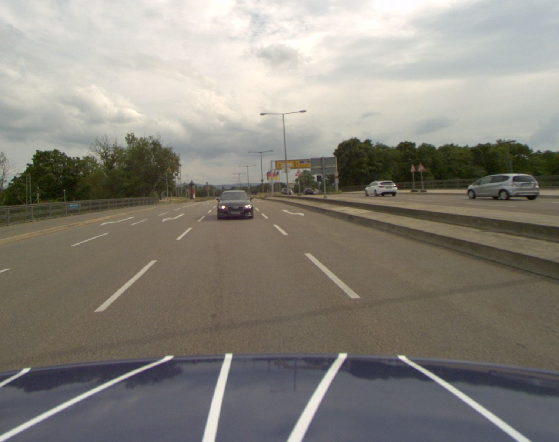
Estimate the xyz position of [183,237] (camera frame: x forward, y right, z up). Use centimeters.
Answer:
(1136, -338, -56)

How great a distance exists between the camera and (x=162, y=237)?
11.6 m

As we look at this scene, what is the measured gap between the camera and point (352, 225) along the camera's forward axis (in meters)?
14.1

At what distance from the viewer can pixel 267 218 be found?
58.5ft

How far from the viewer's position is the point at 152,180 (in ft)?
149

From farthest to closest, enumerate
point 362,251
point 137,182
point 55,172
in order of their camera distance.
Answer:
point 55,172, point 137,182, point 362,251

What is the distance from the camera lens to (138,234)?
12746 millimetres

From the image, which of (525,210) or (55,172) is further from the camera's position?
(55,172)

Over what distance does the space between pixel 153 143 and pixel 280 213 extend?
31.0 m

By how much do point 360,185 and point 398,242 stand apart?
71048 millimetres

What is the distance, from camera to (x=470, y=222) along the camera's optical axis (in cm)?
977

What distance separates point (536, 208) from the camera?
16.4 meters

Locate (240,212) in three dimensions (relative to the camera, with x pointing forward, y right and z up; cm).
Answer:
(1675, -208, 45)

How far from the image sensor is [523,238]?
819 cm

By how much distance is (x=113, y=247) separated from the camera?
9751 mm

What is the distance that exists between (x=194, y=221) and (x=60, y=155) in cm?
6572

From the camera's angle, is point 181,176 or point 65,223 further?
point 181,176

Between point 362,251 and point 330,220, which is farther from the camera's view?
point 330,220

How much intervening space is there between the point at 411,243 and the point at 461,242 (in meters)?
1.49

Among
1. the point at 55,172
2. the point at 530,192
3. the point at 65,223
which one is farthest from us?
the point at 55,172

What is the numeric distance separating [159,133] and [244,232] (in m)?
38.3

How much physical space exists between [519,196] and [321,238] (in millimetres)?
14860

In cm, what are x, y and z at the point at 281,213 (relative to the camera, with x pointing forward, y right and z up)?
(2063, -4, 47)
